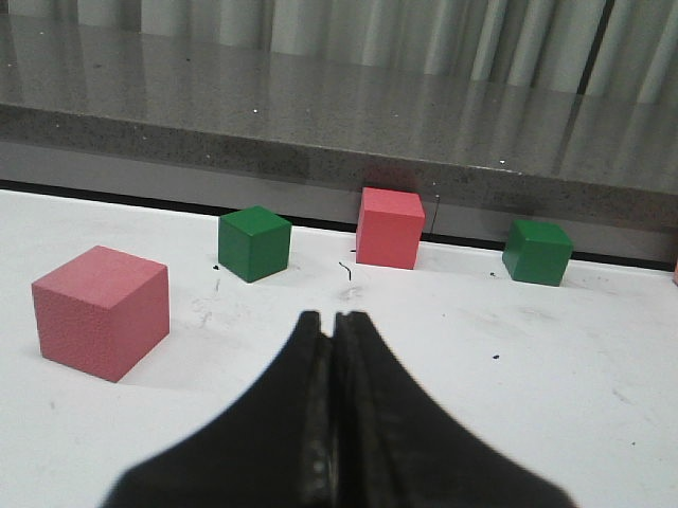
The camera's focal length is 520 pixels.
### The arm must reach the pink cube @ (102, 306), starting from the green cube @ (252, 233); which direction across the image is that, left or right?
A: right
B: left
B

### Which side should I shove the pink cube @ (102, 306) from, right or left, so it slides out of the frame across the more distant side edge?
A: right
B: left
B

